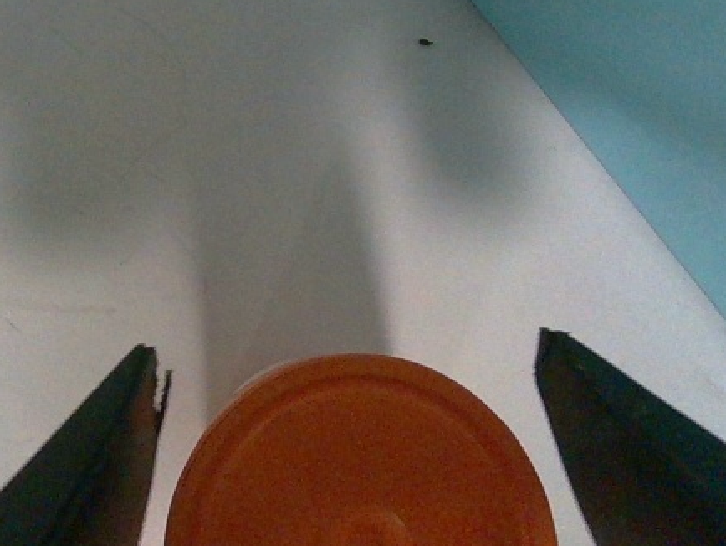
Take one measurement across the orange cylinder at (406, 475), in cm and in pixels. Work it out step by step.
True size ≈ 4.1 cm
Edges: (183, 475), (536, 475)
Apparent size = 536 - 183 = 353 px
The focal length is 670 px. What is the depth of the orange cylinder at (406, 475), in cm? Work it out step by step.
Distance from the camera = focal length · true size / apparent size = 670 · 4.1 / 353 = 7.8 cm
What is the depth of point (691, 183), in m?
0.147
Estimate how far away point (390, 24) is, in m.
0.180
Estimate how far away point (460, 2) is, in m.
0.185
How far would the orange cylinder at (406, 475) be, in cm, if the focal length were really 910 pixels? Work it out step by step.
Distance from the camera = focal length · true size / apparent size = 910 · 4.1 / 353 = 10.6 cm
